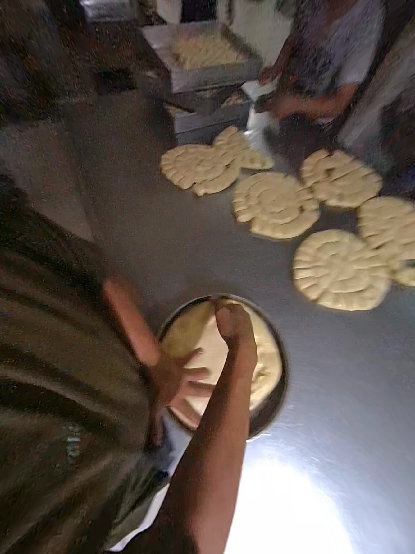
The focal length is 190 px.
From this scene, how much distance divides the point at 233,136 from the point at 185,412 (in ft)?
3.152

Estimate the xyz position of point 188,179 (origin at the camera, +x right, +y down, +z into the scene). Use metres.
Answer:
(-0.071, -0.365, 0.696)

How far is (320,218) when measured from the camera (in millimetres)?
651

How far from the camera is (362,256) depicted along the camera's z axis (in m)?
0.594

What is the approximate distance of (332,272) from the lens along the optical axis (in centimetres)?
56.3

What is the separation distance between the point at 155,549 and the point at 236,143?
101.1 centimetres

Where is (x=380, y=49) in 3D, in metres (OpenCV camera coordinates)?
(0.619, -0.816, 0.664)

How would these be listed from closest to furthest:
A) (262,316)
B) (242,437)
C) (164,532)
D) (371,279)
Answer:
(164,532) → (242,437) → (262,316) → (371,279)

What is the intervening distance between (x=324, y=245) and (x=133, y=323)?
61.2 centimetres

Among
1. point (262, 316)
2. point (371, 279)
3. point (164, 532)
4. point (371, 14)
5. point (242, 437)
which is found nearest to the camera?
point (164, 532)

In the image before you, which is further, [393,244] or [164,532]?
[393,244]

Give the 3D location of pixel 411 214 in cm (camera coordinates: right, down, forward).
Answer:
(74.9, -23.1, 67.9)

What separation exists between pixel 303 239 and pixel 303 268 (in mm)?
114

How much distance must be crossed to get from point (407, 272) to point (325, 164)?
19.65 inches

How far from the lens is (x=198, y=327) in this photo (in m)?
0.478

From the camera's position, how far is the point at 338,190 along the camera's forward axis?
71.7cm

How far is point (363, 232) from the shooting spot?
0.628m

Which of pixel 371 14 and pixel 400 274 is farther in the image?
pixel 371 14

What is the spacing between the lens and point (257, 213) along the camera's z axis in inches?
25.59

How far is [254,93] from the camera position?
92.7 cm

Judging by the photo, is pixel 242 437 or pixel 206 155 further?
pixel 206 155

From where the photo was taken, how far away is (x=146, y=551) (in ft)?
0.546

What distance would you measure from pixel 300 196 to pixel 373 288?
386 mm
